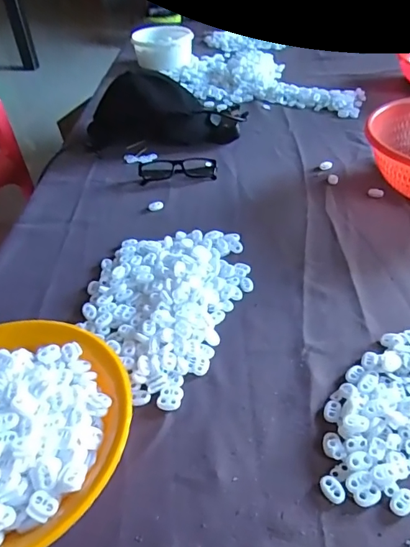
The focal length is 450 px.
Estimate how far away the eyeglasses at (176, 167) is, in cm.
76.7
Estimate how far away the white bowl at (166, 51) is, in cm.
125.9
